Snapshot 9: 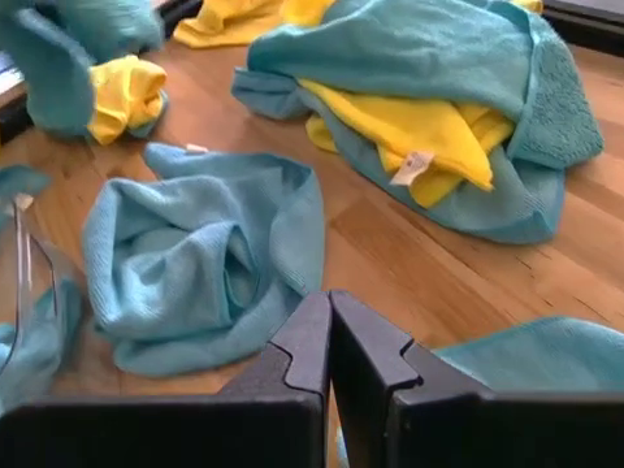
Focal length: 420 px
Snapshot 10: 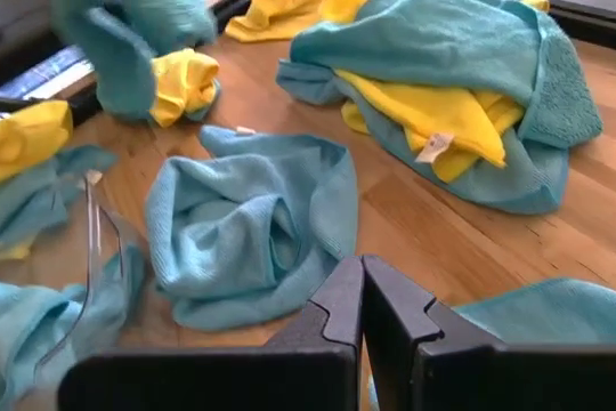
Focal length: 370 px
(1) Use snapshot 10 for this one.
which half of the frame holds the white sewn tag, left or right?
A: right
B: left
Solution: A: right
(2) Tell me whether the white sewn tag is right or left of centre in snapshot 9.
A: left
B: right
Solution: B: right
